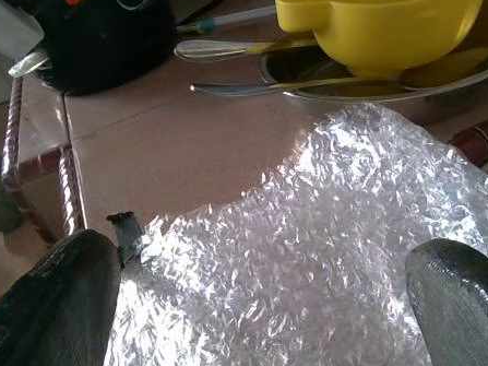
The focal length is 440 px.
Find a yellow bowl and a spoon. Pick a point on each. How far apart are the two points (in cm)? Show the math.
Yellow bowl: pixel (382, 28), depth: about 23.5 cm
Spoon: pixel (457, 65), depth: about 25.6 cm
Gap in the image plane: about 5.2 cm
Depth gap = 25.6 - 23.5 = 2.1 cm
Total distance = sqrt(gap in the image plane^2 + depth gap^2) = sqrt(5.2^2 + 2.1^2) = 5.6 cm
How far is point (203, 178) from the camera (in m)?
0.260
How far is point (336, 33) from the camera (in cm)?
25.1
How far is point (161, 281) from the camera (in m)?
0.182
